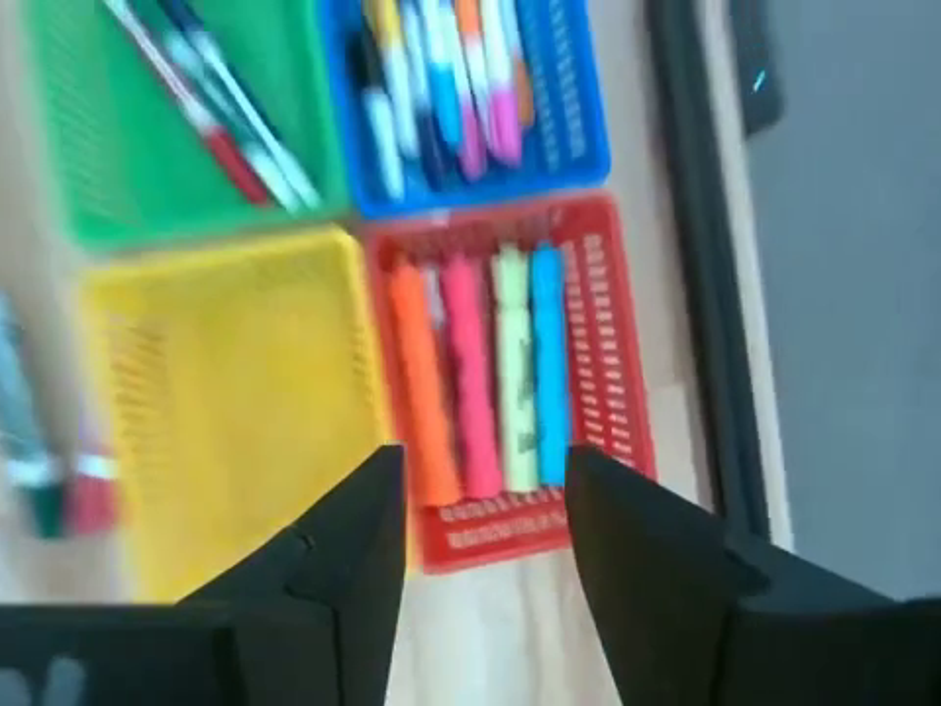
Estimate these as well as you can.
Input: Is the orange marker at column 434, row 473 left or right of the gripper, and by how much, in metres? Count right as positive.
Output: -0.007
Input: Along the gripper's pointing direction, would the blue marker at column 547, row 261 lie beyond a 0.34 m advance? Write 1 for yes and 0 for no.
Output: 0
Input: How far are you from the yellow basket at column 230, row 336? Measure from the fingertips. Use metres.
Output: 0.228
Input: Would you say the red basket at column 473, row 532 is less than 0.1 m from the gripper's fingertips? Write 1 for yes and 0 for no.
Output: 0
Input: Please tell me the depth of the orange marker at column 434, row 473 as seen from the camera. Use metres.
Output: 0.306
Input: What forward advance puts the fingertips level with the pink highlighter at column 483, row 469, in metres?
Output: 0.173
Input: Left of the end effector or right of it, where's the blue marker at column 547, row 261?
Output: right
